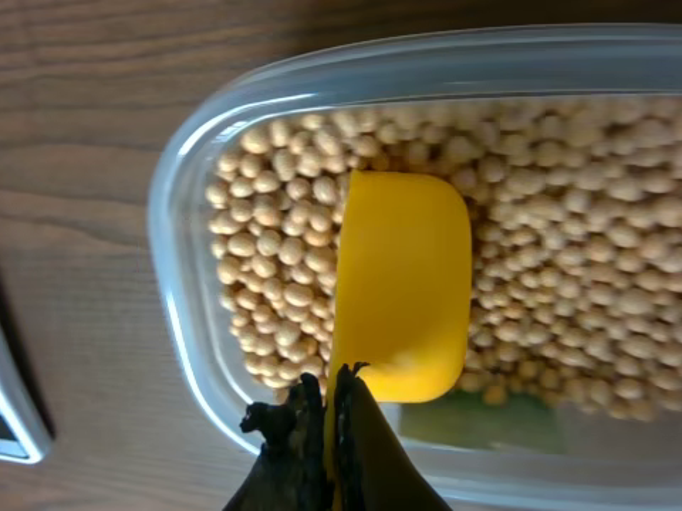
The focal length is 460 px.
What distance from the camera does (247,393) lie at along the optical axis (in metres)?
0.144

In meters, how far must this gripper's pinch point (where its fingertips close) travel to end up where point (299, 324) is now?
0.051

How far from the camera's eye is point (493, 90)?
98mm

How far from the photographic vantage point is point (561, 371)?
14.5 cm

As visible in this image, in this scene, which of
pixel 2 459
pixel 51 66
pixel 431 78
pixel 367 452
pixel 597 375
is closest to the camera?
pixel 367 452

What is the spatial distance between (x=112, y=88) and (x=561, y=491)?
207 millimetres

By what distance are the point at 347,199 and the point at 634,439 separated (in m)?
0.105

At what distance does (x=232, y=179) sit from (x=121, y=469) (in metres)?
0.243

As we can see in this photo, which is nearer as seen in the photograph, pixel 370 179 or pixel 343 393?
pixel 343 393

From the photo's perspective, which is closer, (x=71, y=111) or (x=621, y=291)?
(x=621, y=291)

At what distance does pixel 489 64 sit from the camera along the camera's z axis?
3.65 inches

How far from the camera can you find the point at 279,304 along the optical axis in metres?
0.140

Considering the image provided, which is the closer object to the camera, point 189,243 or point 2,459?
point 189,243

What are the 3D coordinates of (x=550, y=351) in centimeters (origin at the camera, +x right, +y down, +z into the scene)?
(6.4, 2.9, 14.4)

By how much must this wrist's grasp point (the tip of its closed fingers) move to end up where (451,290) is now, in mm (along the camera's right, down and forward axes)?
(33, -26, 22)

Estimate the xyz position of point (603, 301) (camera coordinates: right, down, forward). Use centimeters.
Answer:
(7.3, 1.3, 13.2)

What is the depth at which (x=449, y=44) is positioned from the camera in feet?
0.305

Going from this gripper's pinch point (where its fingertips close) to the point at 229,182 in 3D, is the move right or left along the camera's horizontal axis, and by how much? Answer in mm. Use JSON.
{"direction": "left", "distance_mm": 24}

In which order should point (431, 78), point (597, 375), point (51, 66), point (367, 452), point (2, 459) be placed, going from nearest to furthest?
point (367, 452)
point (431, 78)
point (597, 375)
point (51, 66)
point (2, 459)

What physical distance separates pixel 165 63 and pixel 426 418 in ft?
0.515

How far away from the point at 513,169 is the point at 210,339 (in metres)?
0.098

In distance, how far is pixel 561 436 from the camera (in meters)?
0.139

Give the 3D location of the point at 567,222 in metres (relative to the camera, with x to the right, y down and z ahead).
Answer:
(0.060, -0.009, 0.125)

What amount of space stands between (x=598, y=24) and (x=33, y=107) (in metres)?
0.213

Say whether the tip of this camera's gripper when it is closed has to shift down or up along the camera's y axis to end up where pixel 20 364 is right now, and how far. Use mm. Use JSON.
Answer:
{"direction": "down", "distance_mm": 28}

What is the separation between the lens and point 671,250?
0.409 feet

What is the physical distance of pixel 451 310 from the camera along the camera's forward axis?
0.383ft
